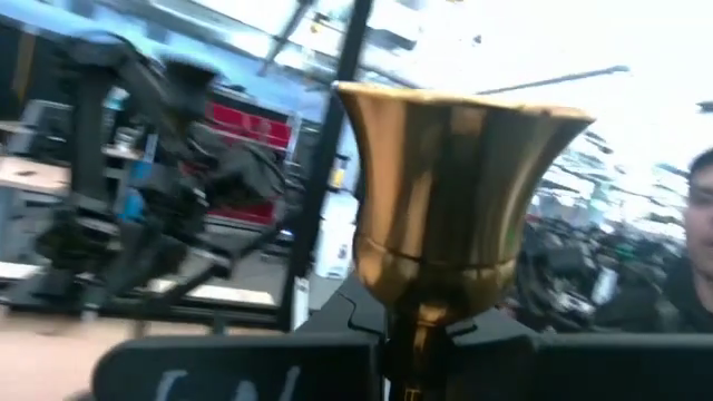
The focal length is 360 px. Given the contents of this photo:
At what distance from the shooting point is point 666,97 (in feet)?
10.71

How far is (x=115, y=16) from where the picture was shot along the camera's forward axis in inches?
153.92

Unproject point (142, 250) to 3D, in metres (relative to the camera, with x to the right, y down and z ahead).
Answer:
(-0.236, 0.050, 0.389)

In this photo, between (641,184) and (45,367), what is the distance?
13.997 ft

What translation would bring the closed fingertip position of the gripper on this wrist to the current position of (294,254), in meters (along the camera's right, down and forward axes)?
(-0.129, 0.074, 0.552)

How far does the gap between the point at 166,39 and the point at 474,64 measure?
3357 mm

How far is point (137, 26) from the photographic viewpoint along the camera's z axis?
395.2 cm

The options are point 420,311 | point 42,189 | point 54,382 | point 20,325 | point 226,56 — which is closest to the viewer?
point 420,311

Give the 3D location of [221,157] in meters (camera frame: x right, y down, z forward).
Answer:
(-0.182, -0.061, 0.475)

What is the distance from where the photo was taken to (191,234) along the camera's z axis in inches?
16.61

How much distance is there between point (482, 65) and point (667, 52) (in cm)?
158.7

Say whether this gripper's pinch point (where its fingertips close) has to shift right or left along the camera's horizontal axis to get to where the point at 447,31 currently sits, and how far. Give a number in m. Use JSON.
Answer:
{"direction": "right", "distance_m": 0.851}

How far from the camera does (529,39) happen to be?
11.328 feet

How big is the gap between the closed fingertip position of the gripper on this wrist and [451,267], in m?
0.05

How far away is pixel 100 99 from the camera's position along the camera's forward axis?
0.56 meters

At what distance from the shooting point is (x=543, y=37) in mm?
3427

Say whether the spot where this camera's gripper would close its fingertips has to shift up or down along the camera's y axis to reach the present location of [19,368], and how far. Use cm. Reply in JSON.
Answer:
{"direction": "down", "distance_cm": 17.9}

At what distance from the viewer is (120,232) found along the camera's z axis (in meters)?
0.39

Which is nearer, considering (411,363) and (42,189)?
(411,363)

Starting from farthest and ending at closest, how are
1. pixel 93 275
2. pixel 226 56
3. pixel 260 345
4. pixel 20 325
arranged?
pixel 226 56, pixel 93 275, pixel 20 325, pixel 260 345

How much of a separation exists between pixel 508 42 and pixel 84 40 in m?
3.73

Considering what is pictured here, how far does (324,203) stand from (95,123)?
385 mm

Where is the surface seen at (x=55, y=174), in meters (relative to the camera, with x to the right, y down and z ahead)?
(-1.587, -0.153, 1.859)

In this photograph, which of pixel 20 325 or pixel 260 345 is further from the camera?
pixel 20 325

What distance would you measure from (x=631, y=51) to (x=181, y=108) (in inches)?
162.06

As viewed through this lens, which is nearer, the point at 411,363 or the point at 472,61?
the point at 411,363

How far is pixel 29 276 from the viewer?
58.4cm
